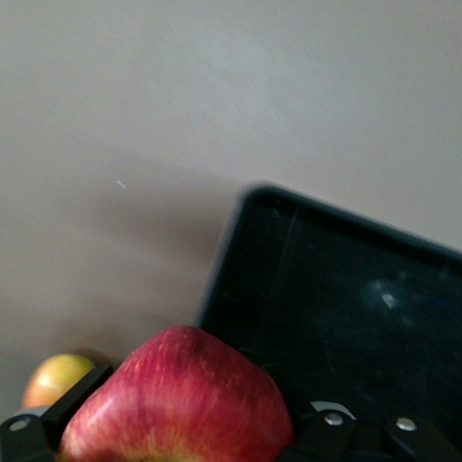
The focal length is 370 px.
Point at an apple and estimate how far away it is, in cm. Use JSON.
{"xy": [186, 398], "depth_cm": 10.4}
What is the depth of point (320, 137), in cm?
27.1
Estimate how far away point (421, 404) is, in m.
0.312
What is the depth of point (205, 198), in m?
0.287
